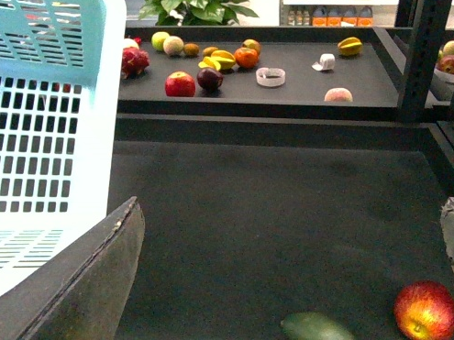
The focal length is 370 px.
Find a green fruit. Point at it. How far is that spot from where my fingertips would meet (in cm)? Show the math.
Where the fingertips would meet: at (283, 206), depth ≈ 10.0 cm
Green fruit: at (300, 325), depth ≈ 48.7 cm
Forward = object depth - fingertip depth = 48.7 - 10.0 = 38.7 cm
Right of the fingertips ≈ 5.3 cm
Down from the fingertips ≈ 24.8 cm
Total distance = sqrt(forward^2 + right^2 + down^2) = sqrt(38.7^2 + 5.3^2 + 24.8^2) = 46.3 cm
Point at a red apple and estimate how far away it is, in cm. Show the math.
Pixel: (179, 83)
Edge pixels: (165, 84), (194, 84)
Size in pixels = 194 - 165 = 29 px
True size ≈ 8.8 cm
Distance from the camera = focal length * true size / size in pixels = 370 * 8.8 / 29 = 112.3 cm
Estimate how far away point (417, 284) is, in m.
0.517
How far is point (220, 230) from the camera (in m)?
0.681
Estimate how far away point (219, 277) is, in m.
0.594
